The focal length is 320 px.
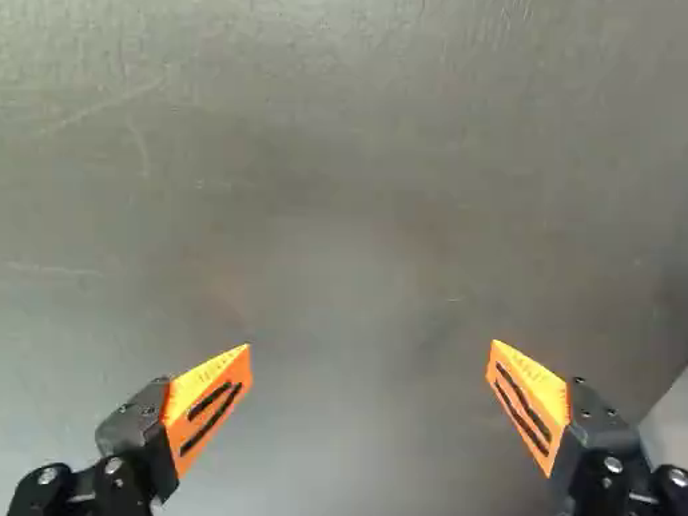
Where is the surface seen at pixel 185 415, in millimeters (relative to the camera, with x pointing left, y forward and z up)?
(64, 128, -63)

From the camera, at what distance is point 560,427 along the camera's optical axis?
108mm

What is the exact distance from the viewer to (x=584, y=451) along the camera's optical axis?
10.3cm

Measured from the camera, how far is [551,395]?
0.123 meters

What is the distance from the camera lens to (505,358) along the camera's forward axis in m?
0.154

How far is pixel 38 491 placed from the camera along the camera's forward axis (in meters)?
0.095

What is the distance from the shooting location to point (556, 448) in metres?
0.110

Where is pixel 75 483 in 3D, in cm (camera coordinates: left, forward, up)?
(8.8, 10.3, -7.4)

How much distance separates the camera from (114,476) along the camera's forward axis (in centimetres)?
9.9

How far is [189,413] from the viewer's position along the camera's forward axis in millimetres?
129

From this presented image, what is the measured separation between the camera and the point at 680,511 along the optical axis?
0.078 meters
